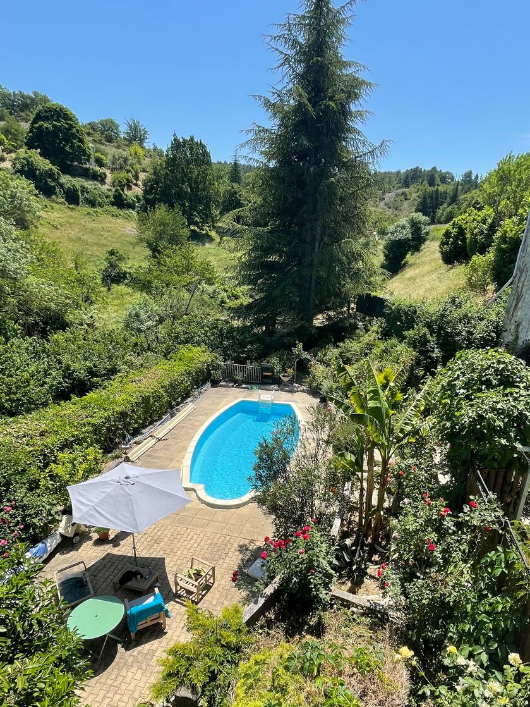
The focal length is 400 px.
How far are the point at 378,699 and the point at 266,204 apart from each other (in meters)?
23.9

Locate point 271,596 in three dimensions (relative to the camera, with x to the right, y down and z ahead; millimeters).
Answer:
(109, 4205, 6315)

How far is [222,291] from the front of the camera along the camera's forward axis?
39.1m

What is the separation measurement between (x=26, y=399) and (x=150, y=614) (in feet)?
36.9

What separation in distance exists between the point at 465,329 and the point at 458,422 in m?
12.7

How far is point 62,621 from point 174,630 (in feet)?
11.3

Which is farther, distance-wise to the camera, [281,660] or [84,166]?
[84,166]

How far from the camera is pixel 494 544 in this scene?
5262mm

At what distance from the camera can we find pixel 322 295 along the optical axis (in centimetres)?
2445

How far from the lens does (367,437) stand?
768cm

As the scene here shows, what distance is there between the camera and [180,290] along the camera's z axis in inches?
1083

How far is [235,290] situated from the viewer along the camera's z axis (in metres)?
37.8

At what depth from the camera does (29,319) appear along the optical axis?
23.4 meters

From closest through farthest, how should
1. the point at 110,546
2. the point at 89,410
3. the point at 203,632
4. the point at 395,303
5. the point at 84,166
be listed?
1. the point at 203,632
2. the point at 110,546
3. the point at 89,410
4. the point at 395,303
5. the point at 84,166

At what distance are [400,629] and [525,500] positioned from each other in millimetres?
3602

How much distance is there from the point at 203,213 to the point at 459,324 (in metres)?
58.7

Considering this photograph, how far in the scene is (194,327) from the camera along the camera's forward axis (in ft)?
76.5

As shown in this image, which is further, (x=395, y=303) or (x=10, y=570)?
(x=395, y=303)

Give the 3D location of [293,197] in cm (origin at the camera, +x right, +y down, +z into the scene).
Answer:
(171, -841, 2373)

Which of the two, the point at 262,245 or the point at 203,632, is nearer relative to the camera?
the point at 203,632

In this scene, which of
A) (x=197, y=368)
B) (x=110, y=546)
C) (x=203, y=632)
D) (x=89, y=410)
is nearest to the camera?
(x=203, y=632)

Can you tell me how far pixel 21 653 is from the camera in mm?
3802

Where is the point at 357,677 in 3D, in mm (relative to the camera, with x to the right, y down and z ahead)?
(1037, 3626, 3893)
